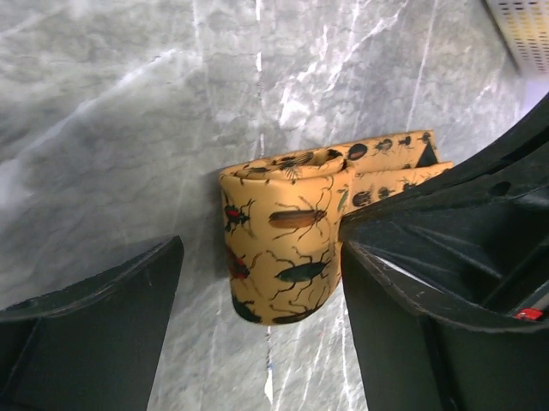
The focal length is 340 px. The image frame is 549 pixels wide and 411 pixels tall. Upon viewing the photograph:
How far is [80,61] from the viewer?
11.7cm

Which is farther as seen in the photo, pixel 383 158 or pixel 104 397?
pixel 383 158

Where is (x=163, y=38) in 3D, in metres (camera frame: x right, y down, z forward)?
(-0.045, -0.069, 0.136)

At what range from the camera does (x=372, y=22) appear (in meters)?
0.232

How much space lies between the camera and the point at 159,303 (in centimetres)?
12.2

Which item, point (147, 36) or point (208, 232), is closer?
point (147, 36)

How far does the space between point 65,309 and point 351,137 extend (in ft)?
0.671

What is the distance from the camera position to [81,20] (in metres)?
0.115

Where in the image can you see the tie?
[287, 248]

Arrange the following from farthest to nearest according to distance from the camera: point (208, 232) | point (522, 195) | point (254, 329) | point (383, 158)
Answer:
point (383, 158) → point (254, 329) → point (208, 232) → point (522, 195)

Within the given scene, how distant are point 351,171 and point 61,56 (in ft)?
0.384

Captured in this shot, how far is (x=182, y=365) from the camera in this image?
16.7cm

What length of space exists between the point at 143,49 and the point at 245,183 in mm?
67

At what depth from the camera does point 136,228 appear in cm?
14.0

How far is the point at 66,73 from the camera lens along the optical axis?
115 mm

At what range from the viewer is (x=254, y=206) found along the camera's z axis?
13.1 centimetres

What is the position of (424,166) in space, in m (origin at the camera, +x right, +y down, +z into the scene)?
(0.139, -0.038, 0.307)

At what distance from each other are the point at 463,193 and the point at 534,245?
34mm
